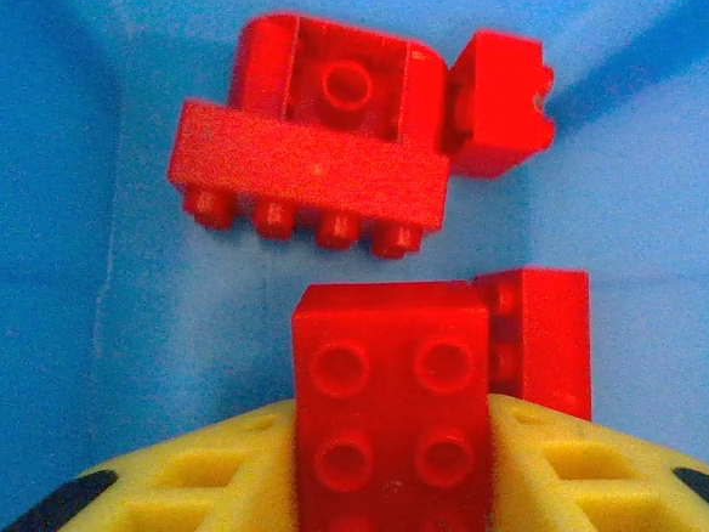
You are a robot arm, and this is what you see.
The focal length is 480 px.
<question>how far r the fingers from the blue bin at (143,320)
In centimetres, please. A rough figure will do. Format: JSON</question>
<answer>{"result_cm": 8}</answer>
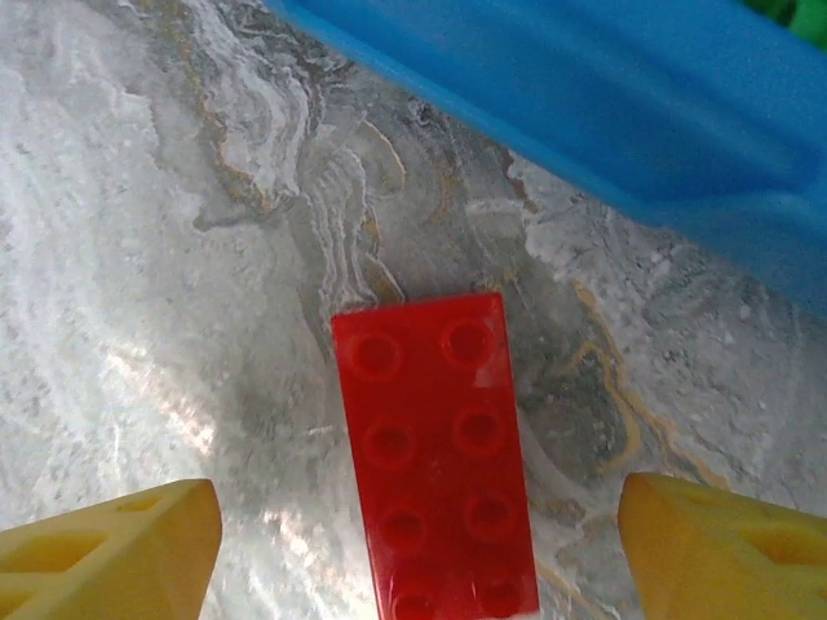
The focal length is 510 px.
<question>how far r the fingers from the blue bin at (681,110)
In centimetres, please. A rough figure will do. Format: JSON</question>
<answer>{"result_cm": 7}</answer>
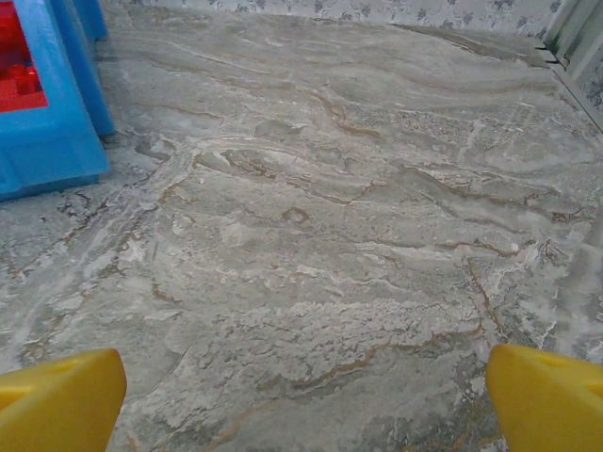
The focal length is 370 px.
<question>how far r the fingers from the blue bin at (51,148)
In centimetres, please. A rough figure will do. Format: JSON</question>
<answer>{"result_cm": 16}</answer>
